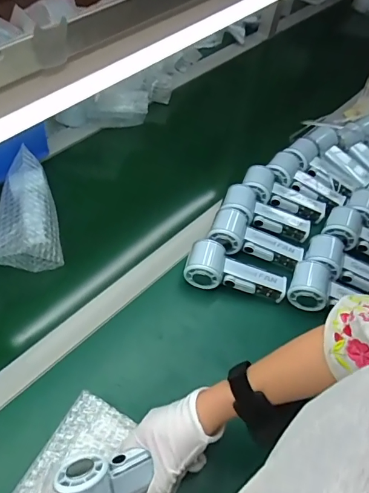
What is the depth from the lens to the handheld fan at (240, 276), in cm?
64.5
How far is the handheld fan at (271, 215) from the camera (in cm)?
71.6
